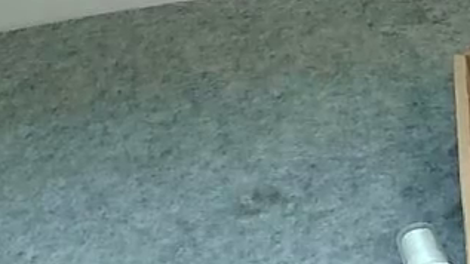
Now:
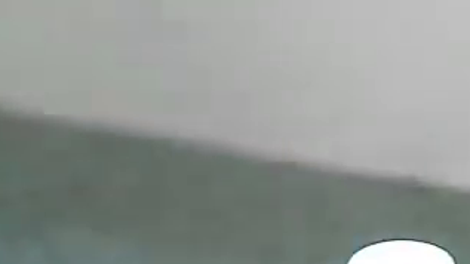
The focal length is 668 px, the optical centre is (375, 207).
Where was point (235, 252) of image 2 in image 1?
[161, 101]
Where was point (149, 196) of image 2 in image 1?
[48, 77]
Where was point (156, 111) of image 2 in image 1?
out of view
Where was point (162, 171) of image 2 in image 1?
[59, 49]
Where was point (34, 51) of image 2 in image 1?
out of view
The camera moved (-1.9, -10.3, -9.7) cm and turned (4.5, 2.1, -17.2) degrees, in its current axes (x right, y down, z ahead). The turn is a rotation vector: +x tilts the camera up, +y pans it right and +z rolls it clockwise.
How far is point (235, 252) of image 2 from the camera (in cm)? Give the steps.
In image 1: (161, 101)
Lens distortion: small
Without the rotation = (161, 101) rotated by (-4.5, -2.1, 17.2) degrees = (170, 91)
Disparity in y = 91 - 252 = -161 px
Pixels from centre = 91 - 207 = -116 px
Depth = (focal length * move down - pixels from centre * move ahead) / disparity = (668 * (-10.3) - (-116) * (-9.7)) / (-161) = (-6880.4 - 1125.2) / (-161) = -8005.6 / (-161) = 49.7 cm
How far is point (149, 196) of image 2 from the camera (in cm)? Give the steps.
In image 1: (48, 77)
Lens distortion: small
Without the rotation = (48, 77) rotated by (-4.5, -2.1, 17.2) degrees = (69, 34)
Disparity in y = 34 - 196 = -162 px
Pixels from centre = 34 - 207 = -173 px
Depth = (focal length * move down - pixels from centre * move ahead) / disparity = (668 * (-10.3) - (-173) * (-9.7)) / (-162) = (-6880.4 - 1678.1) / (-162) = -8558.5 / (-162) = 52.8 cm
